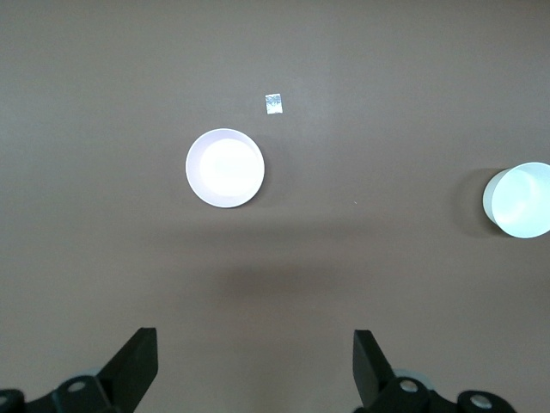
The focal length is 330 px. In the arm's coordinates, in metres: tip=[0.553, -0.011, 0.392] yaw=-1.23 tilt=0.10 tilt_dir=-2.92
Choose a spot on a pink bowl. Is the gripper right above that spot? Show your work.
Pink bowl: at (225, 169)
Where the gripper would land: (274, 204)
Error right in the picture ≈ -0.079 m
Error up in the picture ≈ 0.060 m
Picture right, in the arm's axes = (cos(yaw), sin(yaw)) = (cos(-1.23), sin(-1.23)) = (0.334, -0.942)
Picture up, in the arm's axes = (-sin(yaw), cos(yaw)) = (0.942, 0.334)
Move = error right × picture right + error up × picture up = -0.079 × (0.334, -0.942) + 0.060 × (0.942, 0.334) = (0.030, 0.094) m
Target = tip + move = (0.553, -0.011) + (0.030, 0.094) = (0.583, 0.083) m
Length of the move = √(0.030² + 0.094²) = 0.099 m
Lined up (within 0.02 m)? 0.099 ≥ 0.02, so no
